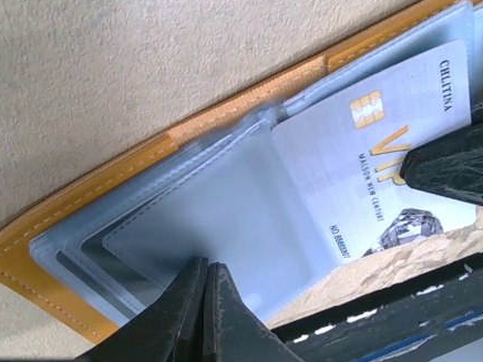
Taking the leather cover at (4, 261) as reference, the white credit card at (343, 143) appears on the right side in the photo.
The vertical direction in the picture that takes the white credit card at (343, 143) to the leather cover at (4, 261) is down.
